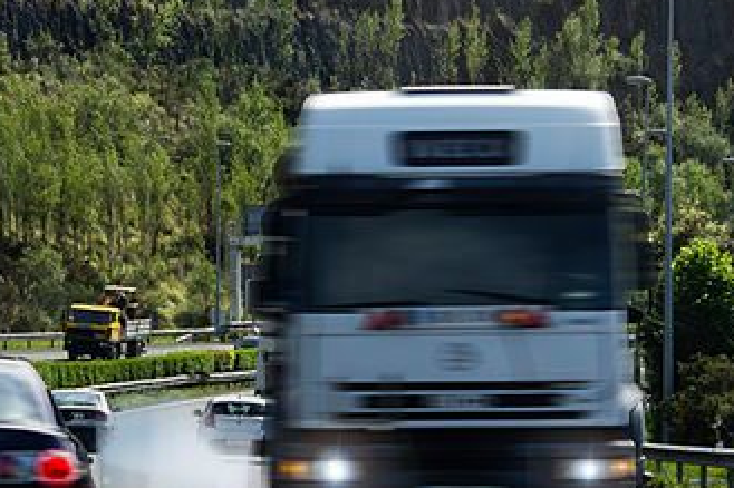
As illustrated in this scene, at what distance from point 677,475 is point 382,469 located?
25.4 meters

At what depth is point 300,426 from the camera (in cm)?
1367

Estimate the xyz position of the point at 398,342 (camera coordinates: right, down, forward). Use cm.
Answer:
(21, 65, 1367)

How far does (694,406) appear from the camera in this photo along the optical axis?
236ft

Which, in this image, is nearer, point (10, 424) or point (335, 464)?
point (10, 424)

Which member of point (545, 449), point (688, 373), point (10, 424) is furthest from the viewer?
point (688, 373)

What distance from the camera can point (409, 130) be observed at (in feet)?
46.5

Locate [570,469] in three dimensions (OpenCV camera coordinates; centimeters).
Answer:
(134, 149, 1362)

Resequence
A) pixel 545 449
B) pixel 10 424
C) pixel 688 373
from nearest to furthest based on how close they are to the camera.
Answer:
pixel 10 424 → pixel 545 449 → pixel 688 373

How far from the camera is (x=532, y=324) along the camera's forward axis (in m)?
13.8

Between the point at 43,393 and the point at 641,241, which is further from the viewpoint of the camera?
the point at 641,241

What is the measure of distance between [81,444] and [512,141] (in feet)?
13.8

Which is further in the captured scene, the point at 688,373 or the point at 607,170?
the point at 688,373

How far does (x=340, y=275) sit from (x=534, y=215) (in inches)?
55.0

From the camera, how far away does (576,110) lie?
14374mm

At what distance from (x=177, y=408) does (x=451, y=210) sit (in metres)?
57.8

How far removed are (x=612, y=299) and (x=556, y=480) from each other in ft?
4.19

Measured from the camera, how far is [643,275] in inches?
547

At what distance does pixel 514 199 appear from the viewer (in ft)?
46.1

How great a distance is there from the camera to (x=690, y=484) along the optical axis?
126 feet

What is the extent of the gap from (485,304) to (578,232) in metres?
0.84

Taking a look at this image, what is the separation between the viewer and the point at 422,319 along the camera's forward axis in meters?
13.7

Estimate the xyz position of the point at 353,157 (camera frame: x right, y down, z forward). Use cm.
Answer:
(-9, -60, 1411)
